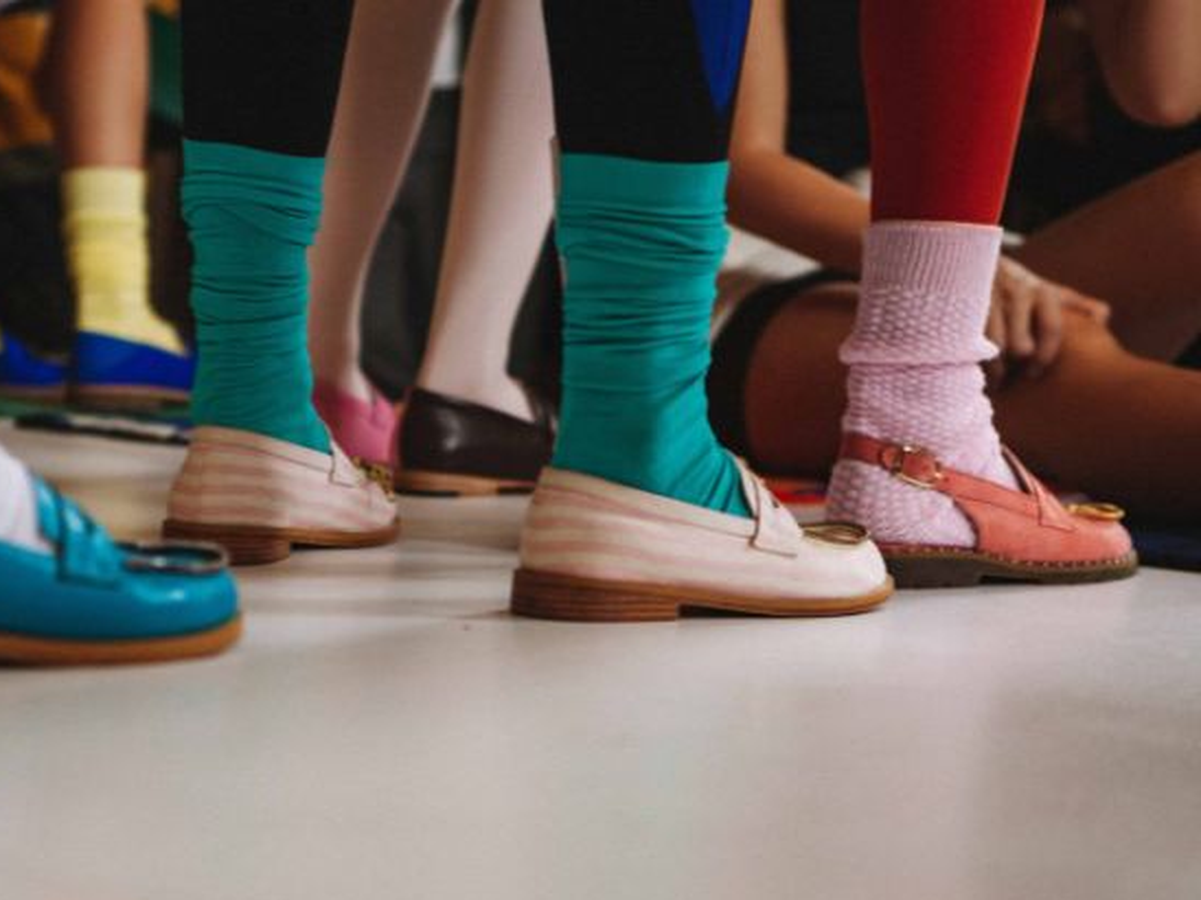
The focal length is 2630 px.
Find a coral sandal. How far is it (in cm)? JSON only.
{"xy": [1000, 526], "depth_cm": 176.0}
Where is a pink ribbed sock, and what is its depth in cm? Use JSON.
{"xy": [921, 375], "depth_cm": 173.6}
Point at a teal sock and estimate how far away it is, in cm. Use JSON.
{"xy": [643, 325], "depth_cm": 154.2}
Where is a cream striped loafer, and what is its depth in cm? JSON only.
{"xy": [684, 555], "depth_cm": 156.7}
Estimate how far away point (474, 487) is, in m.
2.262
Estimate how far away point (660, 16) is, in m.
1.475
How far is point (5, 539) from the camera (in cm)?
135.1
